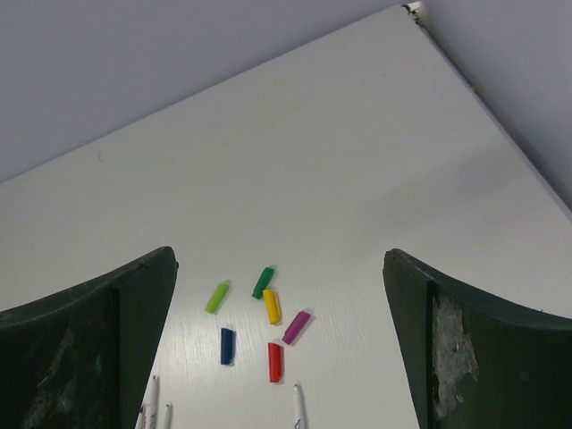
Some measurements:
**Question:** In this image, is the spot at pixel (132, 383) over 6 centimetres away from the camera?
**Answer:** Yes.

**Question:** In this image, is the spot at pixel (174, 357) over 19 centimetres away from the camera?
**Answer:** Yes.

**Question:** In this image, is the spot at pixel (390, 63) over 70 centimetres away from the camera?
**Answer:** No.

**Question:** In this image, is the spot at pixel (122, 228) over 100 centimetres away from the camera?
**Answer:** No.

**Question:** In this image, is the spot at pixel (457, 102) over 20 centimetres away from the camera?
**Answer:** Yes.

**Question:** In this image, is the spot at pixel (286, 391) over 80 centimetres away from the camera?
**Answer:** No.

